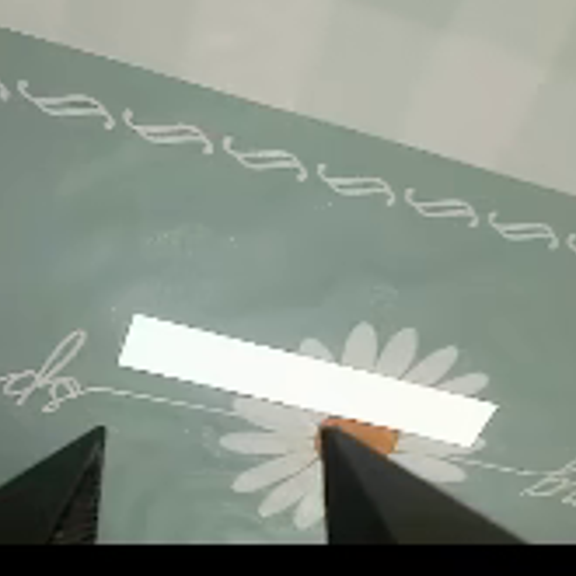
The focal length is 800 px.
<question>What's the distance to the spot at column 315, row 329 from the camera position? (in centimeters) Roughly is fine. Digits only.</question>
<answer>33</answer>
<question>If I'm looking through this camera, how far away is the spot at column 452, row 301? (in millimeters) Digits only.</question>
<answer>336</answer>
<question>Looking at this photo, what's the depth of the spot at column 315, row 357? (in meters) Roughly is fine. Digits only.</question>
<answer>0.34</answer>
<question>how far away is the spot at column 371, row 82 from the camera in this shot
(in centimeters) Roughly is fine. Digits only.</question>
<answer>28</answer>
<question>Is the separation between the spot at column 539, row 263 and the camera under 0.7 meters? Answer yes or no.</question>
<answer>Yes</answer>
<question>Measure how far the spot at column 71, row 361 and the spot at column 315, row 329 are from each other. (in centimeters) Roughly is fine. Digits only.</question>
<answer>10</answer>
